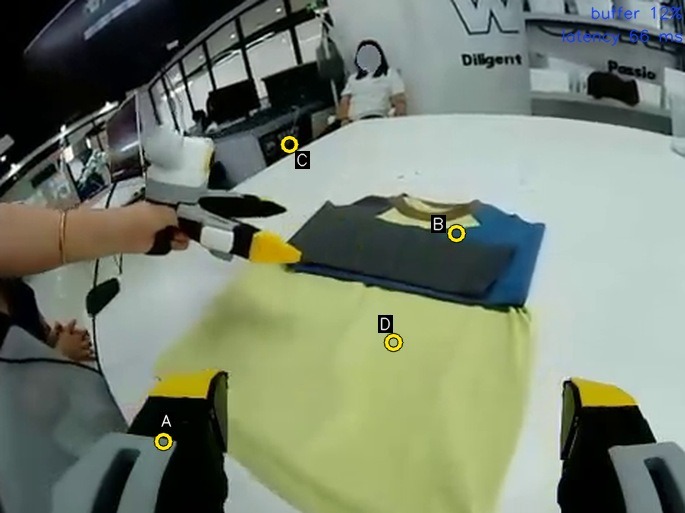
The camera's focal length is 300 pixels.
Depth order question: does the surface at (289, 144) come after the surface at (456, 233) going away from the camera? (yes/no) yes
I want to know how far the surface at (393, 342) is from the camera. It's 26 centimetres away.
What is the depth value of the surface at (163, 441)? 7 centimetres or so.
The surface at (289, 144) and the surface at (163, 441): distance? roughly 245 centimetres
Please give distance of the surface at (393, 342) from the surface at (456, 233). That's roughly 18 centimetres.
